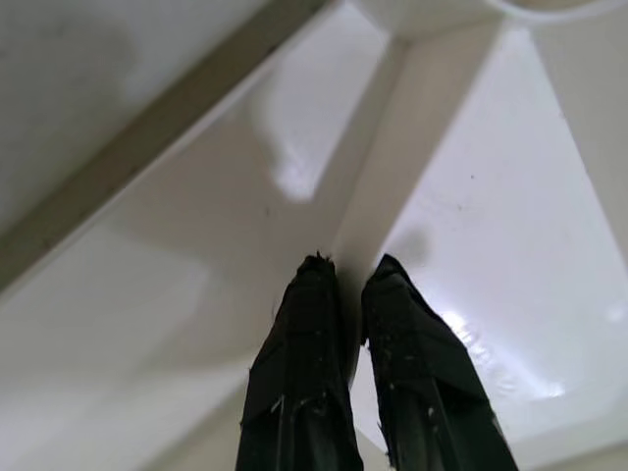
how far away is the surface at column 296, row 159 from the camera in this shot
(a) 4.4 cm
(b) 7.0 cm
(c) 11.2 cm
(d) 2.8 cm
c
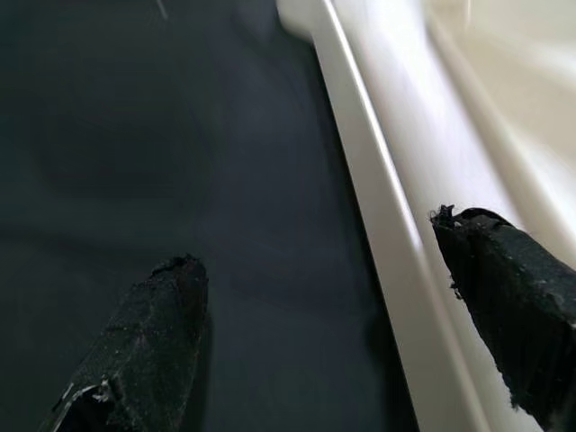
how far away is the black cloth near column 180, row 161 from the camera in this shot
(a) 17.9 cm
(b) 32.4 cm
a
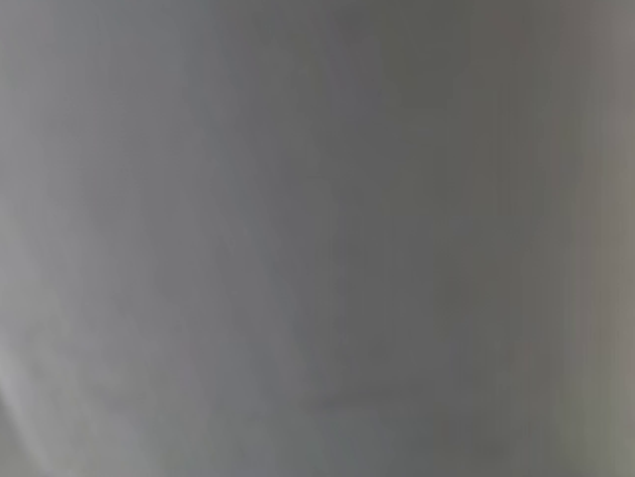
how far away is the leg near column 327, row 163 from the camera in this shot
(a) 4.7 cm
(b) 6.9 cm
a
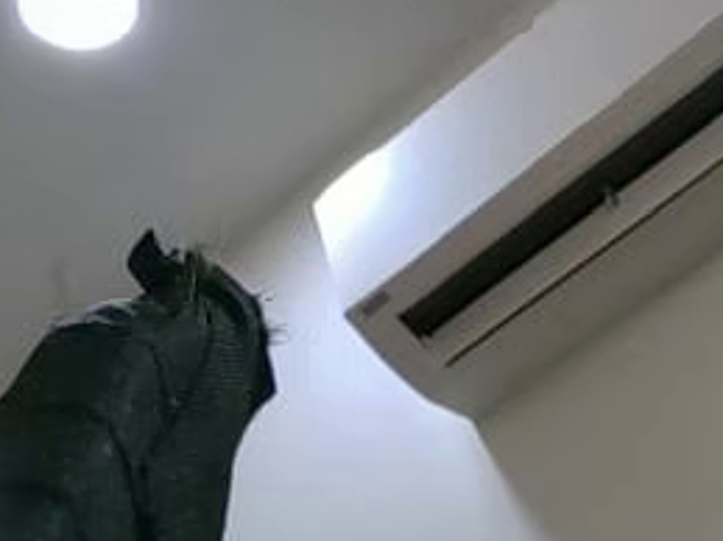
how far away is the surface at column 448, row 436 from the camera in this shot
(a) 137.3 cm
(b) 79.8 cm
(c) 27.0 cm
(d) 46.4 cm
b
